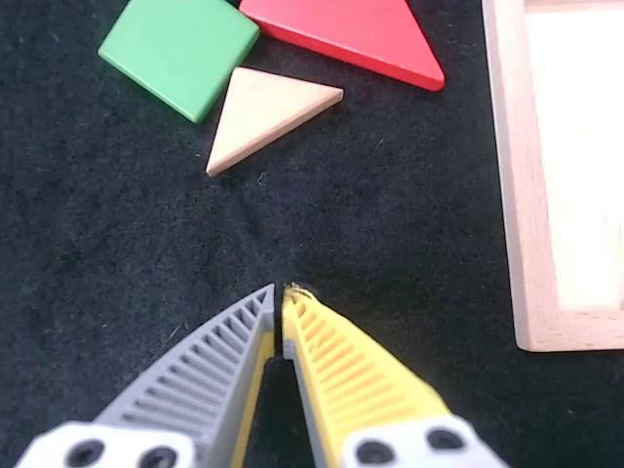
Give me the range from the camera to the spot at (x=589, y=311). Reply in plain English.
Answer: From the lens, the spot at (x=589, y=311) is about 0.134 m away.
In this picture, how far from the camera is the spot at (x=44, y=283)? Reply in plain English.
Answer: The image puts the spot at (x=44, y=283) at a depth of 0.139 m.
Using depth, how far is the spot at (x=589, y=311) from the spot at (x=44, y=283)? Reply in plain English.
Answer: distance from the spot at (x=589, y=311) to the spot at (x=44, y=283) is roughly 0.167 m
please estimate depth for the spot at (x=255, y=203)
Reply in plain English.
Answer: From where the picture was taken, the spot at (x=255, y=203) is about 0.141 m away.
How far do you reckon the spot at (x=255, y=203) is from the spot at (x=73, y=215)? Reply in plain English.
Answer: The distance of the spot at (x=255, y=203) from the spot at (x=73, y=215) is about 0.058 m.
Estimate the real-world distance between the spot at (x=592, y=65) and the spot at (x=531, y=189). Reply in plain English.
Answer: The Euclidean distance from the spot at (x=592, y=65) to the spot at (x=531, y=189) measures 0.047 m.
